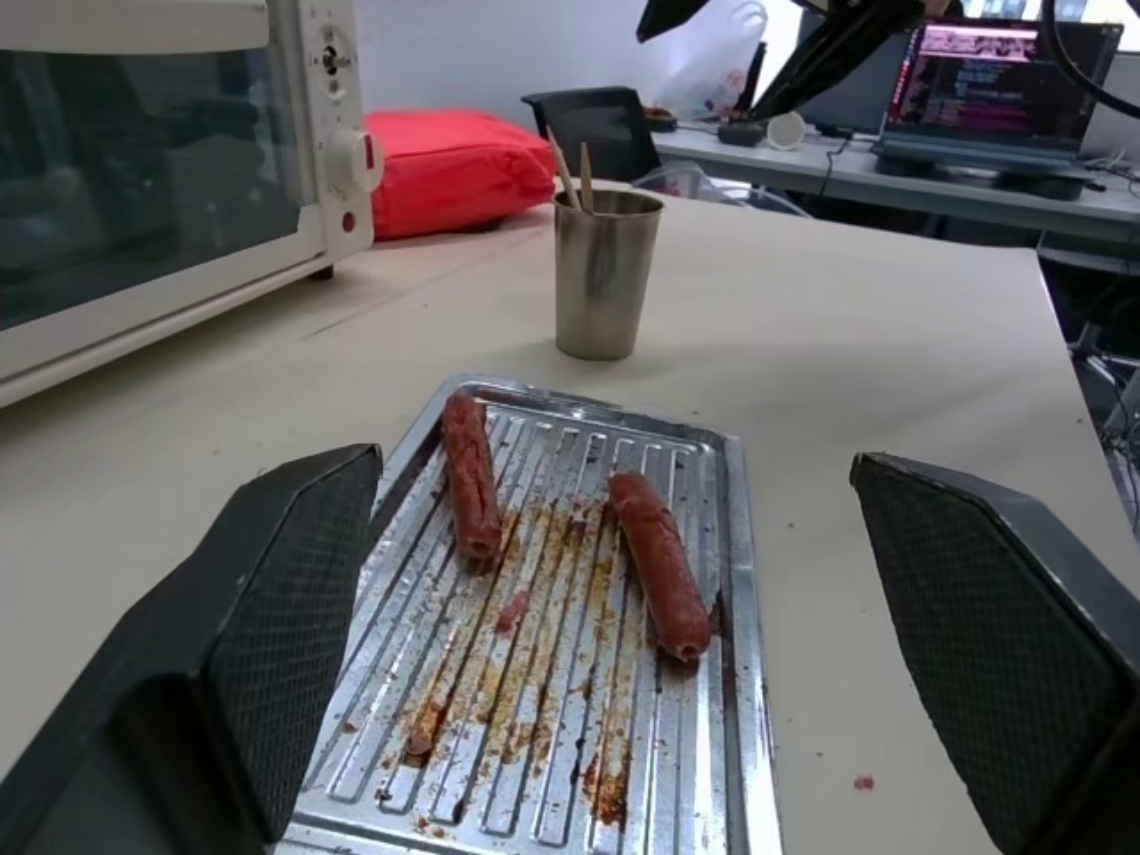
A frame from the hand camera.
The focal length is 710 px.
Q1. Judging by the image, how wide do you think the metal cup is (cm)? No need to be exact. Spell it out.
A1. Five centimetres

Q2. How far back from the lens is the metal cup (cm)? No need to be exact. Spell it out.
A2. Thirty-nine centimetres

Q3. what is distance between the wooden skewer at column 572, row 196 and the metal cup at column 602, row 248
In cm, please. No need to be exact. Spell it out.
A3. Four centimetres

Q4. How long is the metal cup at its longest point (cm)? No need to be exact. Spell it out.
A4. Ten centimetres

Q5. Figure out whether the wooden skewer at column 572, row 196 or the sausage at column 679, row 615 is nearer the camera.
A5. The sausage

